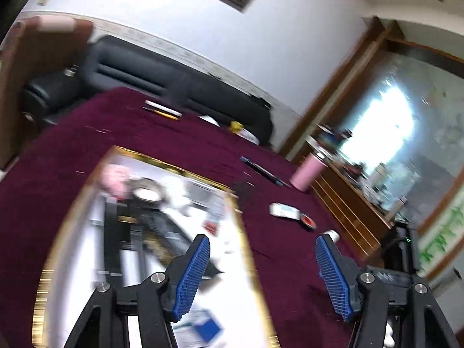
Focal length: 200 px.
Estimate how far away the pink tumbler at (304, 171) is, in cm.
72.0
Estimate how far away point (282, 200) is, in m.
0.556
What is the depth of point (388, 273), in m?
0.212
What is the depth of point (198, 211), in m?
0.276
